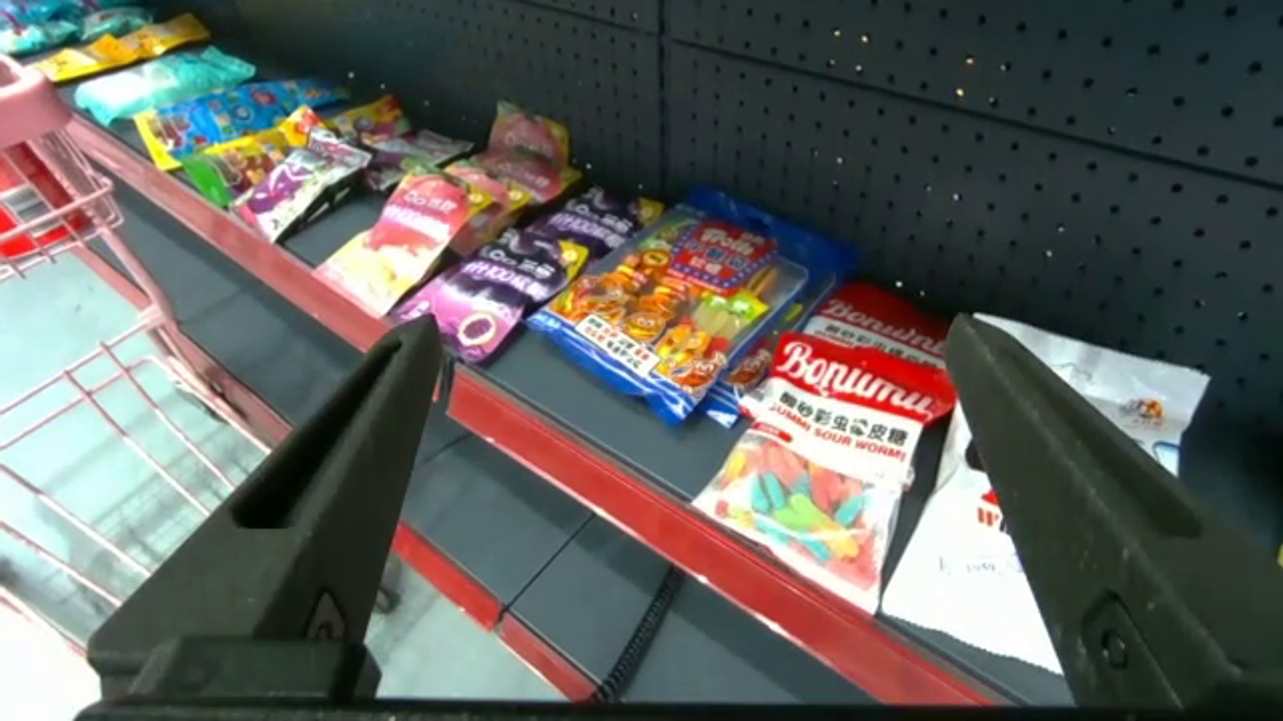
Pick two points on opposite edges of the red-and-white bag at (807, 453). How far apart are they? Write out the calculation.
Actual span ≈ 10.3 cm
Endpoints: (748, 431), (903, 489)
Span in the image = √((903 - 748)² + (489 - 431)²) = 165 px
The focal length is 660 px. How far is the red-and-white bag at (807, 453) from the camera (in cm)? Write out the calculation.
Depth = focal length × actual span / span in the image = 660 × 10.3 / 165 = 41.2 cm
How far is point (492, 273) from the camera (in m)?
0.602
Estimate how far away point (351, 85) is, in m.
0.950
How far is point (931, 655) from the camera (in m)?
0.379
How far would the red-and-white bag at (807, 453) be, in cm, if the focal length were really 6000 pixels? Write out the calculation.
Depth = focal length × actual span / span in the image = 6000 × 10.3 / 165 = 374.5 cm
